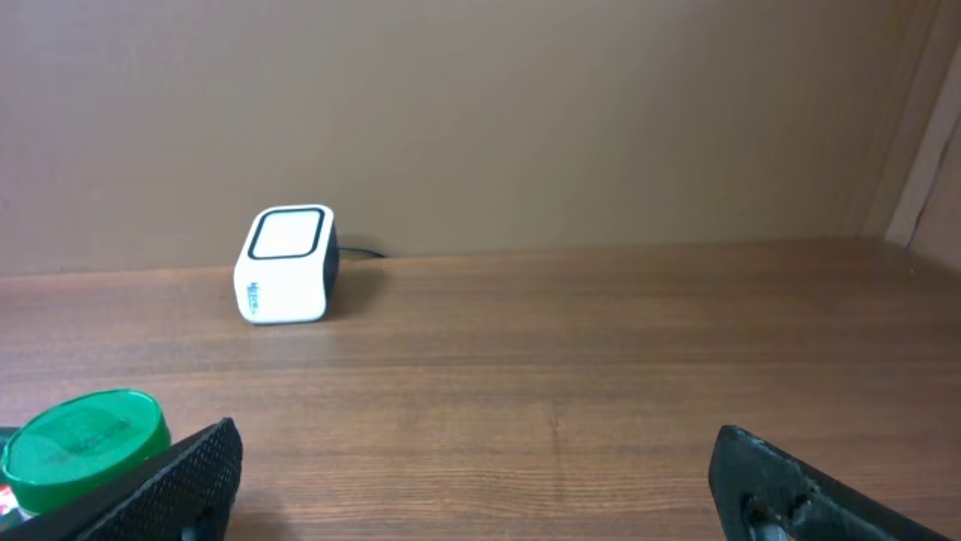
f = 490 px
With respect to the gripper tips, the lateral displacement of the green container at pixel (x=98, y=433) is 196 millimetres left.
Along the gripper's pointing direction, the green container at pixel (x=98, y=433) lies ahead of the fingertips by 118 millimetres.
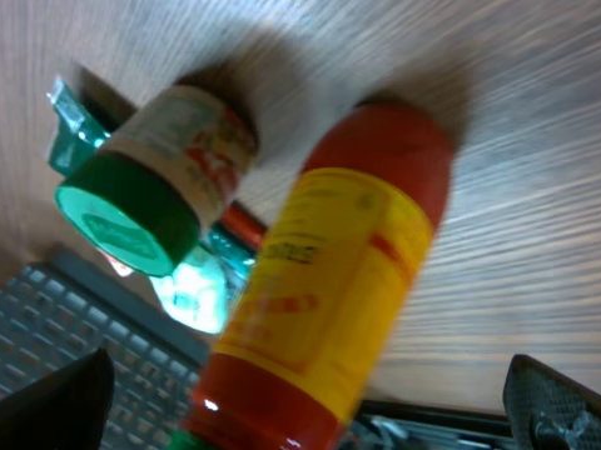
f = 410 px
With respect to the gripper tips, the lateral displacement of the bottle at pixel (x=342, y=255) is 10 millimetres right.
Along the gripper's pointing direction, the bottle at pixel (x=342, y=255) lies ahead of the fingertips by 42 millimetres.
